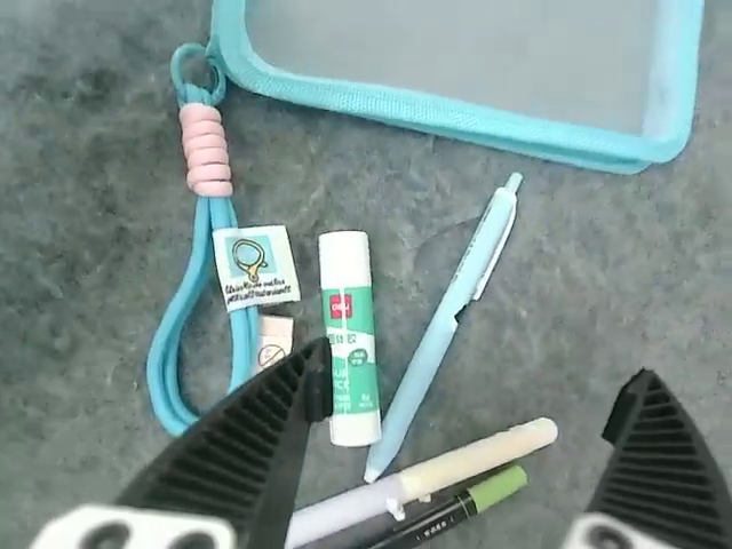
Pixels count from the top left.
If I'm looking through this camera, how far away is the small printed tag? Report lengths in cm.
Somewhere near 18.9 cm.
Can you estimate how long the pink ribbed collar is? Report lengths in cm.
3.5 cm, roughly.
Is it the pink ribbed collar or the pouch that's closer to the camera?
Going with the pink ribbed collar.
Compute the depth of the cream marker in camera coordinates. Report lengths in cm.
Around 21.2 cm.
